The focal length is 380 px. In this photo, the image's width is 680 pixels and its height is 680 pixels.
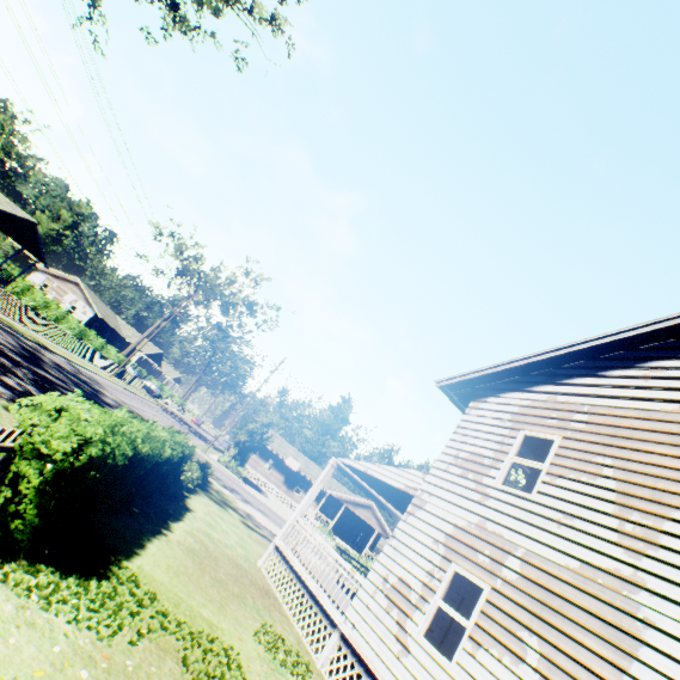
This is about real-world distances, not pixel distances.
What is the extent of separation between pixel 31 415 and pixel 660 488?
9.72m

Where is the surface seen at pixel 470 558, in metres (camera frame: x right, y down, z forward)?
(2.74, 4.61, 7.84)

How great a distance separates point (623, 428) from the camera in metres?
7.51

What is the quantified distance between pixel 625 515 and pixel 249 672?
6.95 meters

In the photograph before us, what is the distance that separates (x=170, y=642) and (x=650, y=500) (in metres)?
8.01

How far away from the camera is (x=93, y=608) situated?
5.03 m

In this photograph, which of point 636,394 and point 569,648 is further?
point 636,394

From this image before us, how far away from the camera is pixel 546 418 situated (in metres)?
8.99

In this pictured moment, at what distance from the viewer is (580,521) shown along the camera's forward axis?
22.4 feet

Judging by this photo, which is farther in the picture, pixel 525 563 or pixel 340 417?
pixel 340 417

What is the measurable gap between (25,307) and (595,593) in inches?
1296

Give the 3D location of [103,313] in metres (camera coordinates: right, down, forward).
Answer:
(-35.05, -3.74, 58.08)

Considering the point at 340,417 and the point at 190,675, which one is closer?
the point at 190,675

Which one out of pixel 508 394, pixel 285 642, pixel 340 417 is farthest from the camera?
pixel 340 417

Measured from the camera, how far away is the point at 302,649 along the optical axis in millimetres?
8911

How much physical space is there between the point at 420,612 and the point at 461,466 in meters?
3.45

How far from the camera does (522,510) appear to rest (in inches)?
306

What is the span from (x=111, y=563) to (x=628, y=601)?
8212 millimetres

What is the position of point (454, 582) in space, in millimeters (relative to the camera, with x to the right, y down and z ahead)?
(3222, 6807, 10437)

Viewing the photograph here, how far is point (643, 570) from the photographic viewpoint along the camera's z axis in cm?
570

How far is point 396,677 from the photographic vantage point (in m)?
7.19

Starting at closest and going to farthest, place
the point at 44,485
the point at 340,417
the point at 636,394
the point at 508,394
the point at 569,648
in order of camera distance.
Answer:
the point at 44,485 < the point at 569,648 < the point at 636,394 < the point at 508,394 < the point at 340,417

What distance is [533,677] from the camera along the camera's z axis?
18.8 ft
